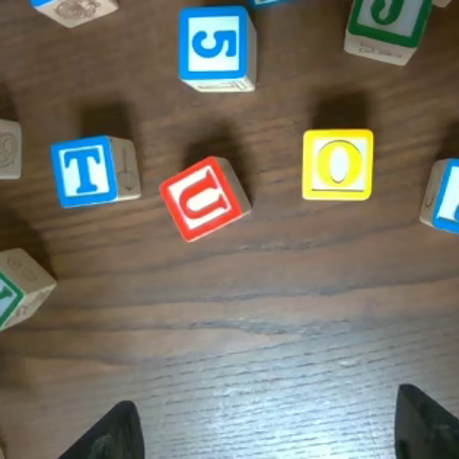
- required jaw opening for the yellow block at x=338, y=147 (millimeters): 29
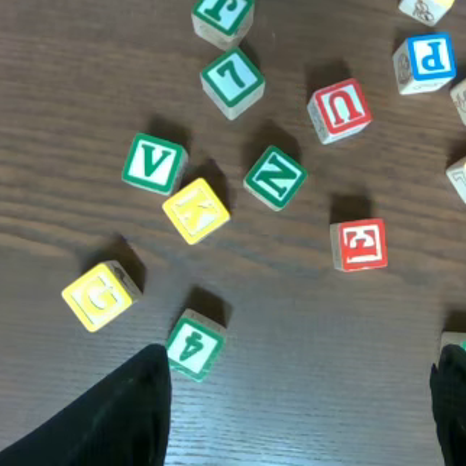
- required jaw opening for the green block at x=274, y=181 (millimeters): 30
